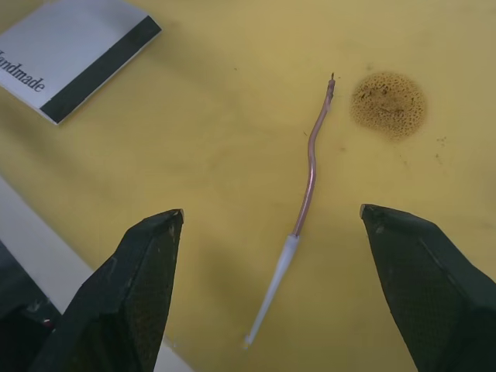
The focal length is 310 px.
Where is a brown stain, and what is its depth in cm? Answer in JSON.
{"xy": [387, 104], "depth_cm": 15.4}
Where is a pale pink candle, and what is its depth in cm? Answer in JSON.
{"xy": [311, 175], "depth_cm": 14.2}
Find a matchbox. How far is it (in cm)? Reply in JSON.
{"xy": [78, 54], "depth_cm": 17.2}
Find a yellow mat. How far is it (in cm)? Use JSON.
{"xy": [194, 155], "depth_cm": 15.0}
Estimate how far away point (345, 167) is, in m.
0.143
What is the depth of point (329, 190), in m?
0.139
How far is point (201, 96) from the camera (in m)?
0.162
